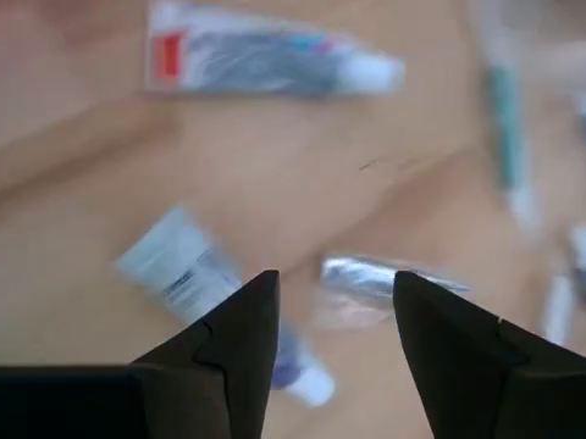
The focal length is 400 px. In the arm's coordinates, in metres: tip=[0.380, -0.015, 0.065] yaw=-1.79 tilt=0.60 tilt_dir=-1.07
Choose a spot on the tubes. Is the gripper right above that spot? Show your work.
Tubes: pixel (265, 61)
Going straight down, the gripper lands at: (252, 271)
Error right in the image ≈ -0.002 m
Error up in the image ≈ 0.086 m
Image right, in the arm's axes = (cos(yaw), sin(yaw)) = (cos(-1.79), sin(-1.79)) = (-0.217, -0.976)
Image up, in the arm's axes = (-sin(yaw), cos(yaw)) = (0.976, -0.217)
Move = error right * image right + error up * image up = -0.002 * (-0.217, -0.976) + 0.086 * (0.976, -0.217) = (0.084, -0.017) m
New position = tip + move = (0.380, -0.015) + (0.084, -0.017) = (0.464, -0.032) m
Distance to move = sqrt(0.084^2 + (-0.017)^2) = 0.086 m
Lined up (within 0.02 m)? 0.086 >= 0.02, so no
